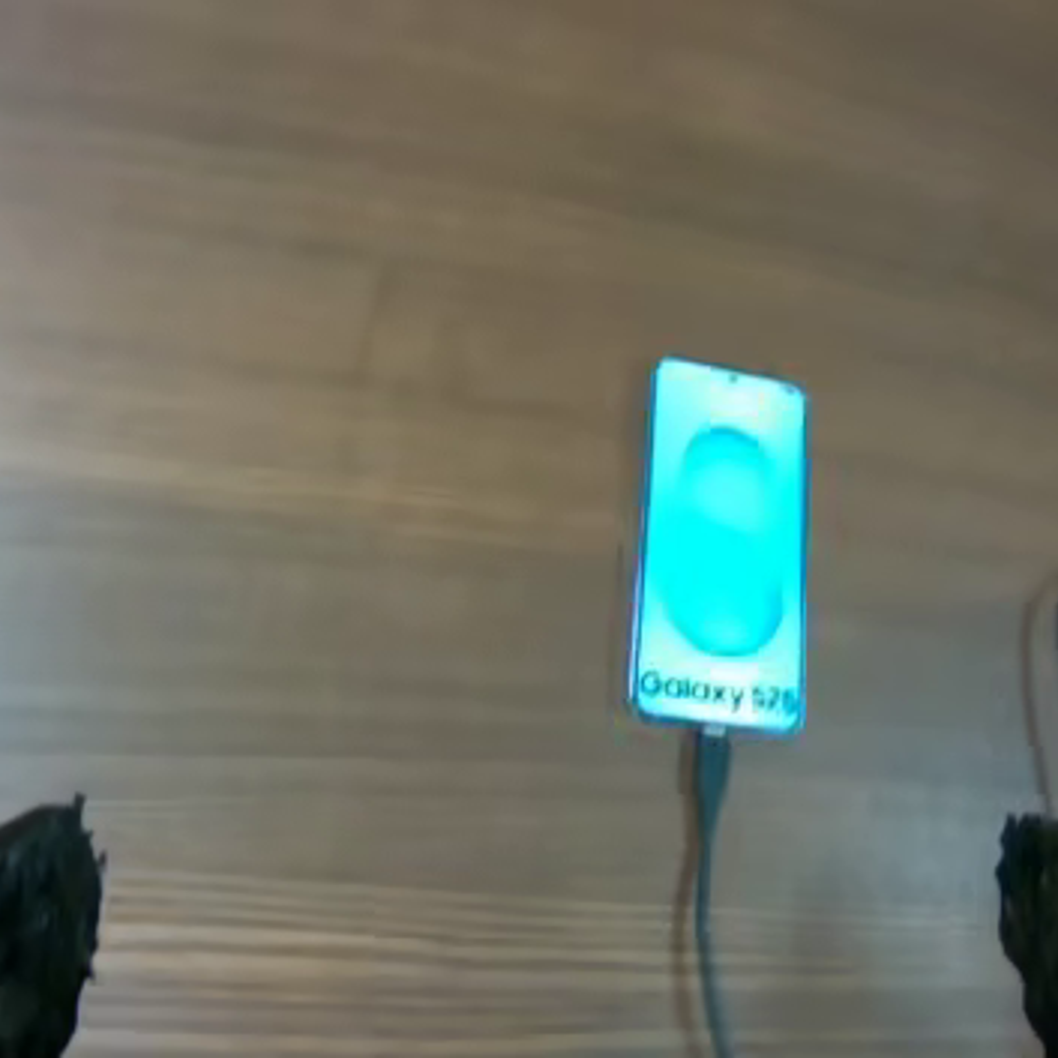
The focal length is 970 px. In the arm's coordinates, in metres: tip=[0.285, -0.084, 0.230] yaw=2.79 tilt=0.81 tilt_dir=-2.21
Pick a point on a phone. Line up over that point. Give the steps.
Phone: pixel (723, 508)
Going straight down, the gripper lands at: (347, 838)
Gap right in the picture ≈ 0.136 m
Gap up in the picture ≈ 0.128 m
Picture right, in the arm's axes = (cos(yaw), sin(yaw)) = (cos(2.79), sin(2.79)) = (-0.939, 0.344)
Picture up, in the arm's axes = (-sin(yaw), cos(yaw)) = (-0.344, -0.939)
Move = gap right × picture right + gap up × picture up = 0.136 × (-0.939, 0.344) + 0.128 × (-0.344, -0.939) = (-0.172, -0.073) m
Goal = tip + move = (0.285, -0.084) + (-0.172, -0.073) = (0.113, -0.157) m
Distance to move = √((-0.172)² + (-0.073)²) = 0.187 m
Lined up already (within 0.02 m)? 0.187 ≥ 0.02, so no
